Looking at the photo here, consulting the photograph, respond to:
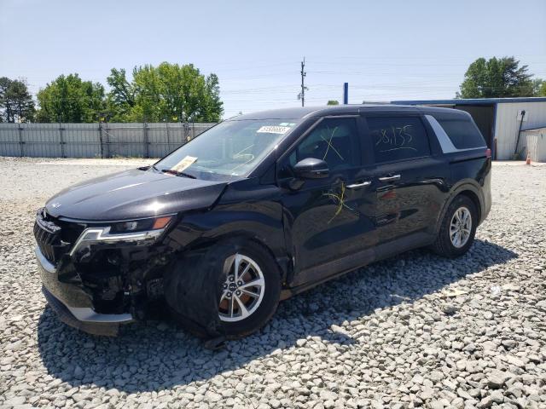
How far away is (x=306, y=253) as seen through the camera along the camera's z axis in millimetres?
3588

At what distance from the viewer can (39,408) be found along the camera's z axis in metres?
2.56

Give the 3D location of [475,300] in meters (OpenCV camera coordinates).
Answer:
(1.92, 0.91, 3.96)

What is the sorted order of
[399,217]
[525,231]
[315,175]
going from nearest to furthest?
[315,175] → [399,217] → [525,231]

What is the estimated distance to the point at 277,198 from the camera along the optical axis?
3416mm

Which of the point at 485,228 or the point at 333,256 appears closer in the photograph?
the point at 333,256

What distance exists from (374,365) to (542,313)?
182cm

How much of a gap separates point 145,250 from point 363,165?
7.32 ft

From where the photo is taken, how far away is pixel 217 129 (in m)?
4.57

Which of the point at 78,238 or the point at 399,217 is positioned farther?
the point at 399,217

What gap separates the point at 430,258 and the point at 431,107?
6.05 ft

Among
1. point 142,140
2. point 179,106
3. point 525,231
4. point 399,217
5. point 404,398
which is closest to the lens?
point 404,398

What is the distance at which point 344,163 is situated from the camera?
394 cm

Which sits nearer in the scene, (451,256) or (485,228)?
(451,256)

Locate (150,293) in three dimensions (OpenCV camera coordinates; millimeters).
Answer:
(-864, 629, 2953)

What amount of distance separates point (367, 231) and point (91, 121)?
64887 millimetres

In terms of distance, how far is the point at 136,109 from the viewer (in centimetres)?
5644

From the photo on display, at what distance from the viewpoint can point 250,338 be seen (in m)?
3.31

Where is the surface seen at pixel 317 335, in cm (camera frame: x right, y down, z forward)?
(36, 105, 337)

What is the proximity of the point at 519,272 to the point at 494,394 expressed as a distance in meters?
2.49

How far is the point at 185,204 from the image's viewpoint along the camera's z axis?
9.97 feet

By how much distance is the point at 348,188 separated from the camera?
3.87m

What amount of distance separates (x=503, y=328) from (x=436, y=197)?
1.72 metres
